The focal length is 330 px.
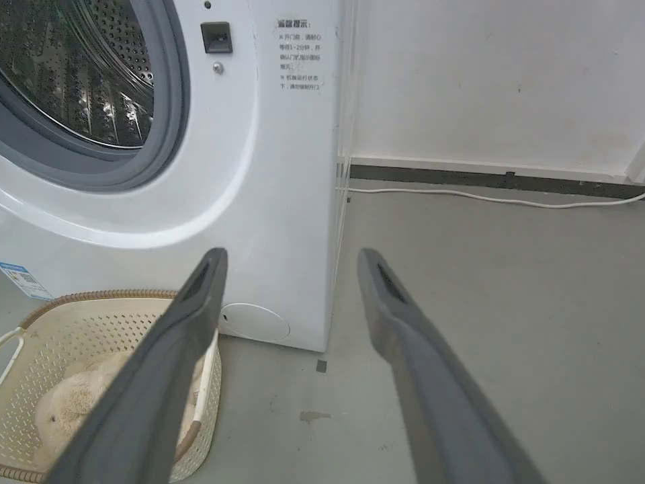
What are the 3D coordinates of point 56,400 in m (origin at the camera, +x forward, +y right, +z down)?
(0.381, -0.344, 0.207)

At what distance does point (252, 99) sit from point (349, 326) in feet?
1.499

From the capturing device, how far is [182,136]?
314 millimetres

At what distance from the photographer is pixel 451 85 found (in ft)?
2.424

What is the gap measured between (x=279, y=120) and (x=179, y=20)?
0.357ft

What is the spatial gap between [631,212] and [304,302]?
2.860 feet

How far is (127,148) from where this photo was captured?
43.1 cm

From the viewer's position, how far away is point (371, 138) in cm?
84.8

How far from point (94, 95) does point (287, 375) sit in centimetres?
54.3

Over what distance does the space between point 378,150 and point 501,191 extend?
0.327 m

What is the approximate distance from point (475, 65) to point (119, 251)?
0.758m

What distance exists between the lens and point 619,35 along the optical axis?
638mm

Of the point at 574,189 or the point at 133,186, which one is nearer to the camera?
the point at 133,186

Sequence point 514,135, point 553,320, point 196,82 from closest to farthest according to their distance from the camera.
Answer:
point 196,82 < point 553,320 < point 514,135

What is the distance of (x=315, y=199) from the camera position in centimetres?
31.7

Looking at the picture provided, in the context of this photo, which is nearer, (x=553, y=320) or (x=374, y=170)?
(x=553, y=320)

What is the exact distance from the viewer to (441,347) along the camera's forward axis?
7.9cm

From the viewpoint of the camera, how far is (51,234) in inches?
16.79

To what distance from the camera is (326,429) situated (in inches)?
19.49

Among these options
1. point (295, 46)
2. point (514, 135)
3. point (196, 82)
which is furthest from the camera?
point (514, 135)

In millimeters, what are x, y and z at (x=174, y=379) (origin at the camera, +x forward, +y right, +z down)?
(65, -31, 29)

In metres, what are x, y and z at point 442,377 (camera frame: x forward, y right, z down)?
(0.072, 0.025, 0.028)

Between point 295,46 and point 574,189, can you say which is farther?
point 574,189
